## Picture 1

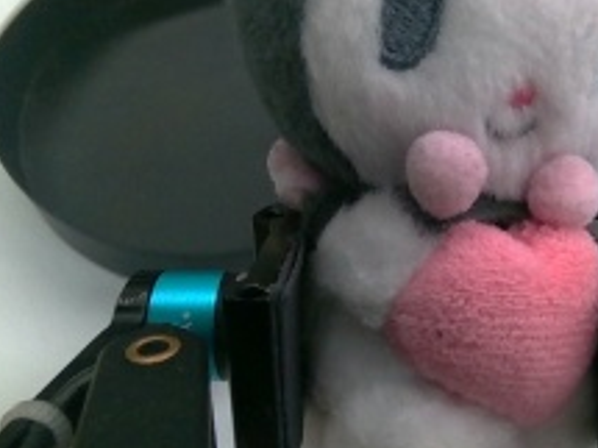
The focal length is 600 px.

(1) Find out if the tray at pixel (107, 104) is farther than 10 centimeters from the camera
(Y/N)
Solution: Y.
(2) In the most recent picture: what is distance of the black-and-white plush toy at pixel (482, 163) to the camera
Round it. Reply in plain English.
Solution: It's roughly 6 centimeters from the lens.
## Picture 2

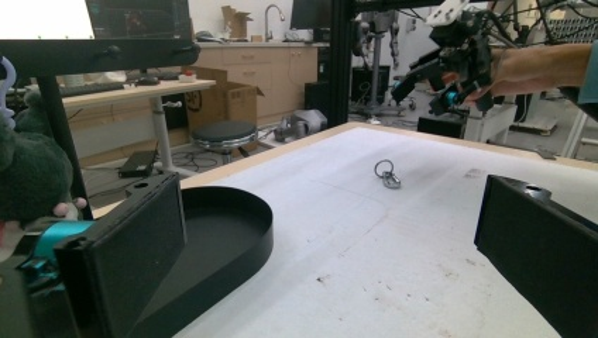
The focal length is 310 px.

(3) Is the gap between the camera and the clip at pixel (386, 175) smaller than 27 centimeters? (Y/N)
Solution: N.
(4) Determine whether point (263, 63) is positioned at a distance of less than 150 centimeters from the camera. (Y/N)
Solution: N.
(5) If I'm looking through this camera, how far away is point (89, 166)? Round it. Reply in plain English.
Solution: Roughly 222 centimeters.
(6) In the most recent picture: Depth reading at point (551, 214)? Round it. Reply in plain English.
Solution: It's about 7 centimeters away.
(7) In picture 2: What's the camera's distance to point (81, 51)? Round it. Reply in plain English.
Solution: Looks like 23 centimeters.
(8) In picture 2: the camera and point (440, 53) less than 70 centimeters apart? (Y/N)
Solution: Y.
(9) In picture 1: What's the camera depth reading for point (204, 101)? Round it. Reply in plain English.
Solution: Looks like 24 centimeters.
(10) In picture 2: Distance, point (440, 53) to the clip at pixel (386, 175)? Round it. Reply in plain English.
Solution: I get 19 centimeters.
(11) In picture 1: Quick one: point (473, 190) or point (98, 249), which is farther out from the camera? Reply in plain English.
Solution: Point (98, 249) is the farther one.
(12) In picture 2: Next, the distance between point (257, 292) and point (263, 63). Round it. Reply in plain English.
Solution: Best guess: 317 centimeters.
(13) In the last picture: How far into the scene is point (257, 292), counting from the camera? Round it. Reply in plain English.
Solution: Point (257, 292) sits about 25 centimeters away.
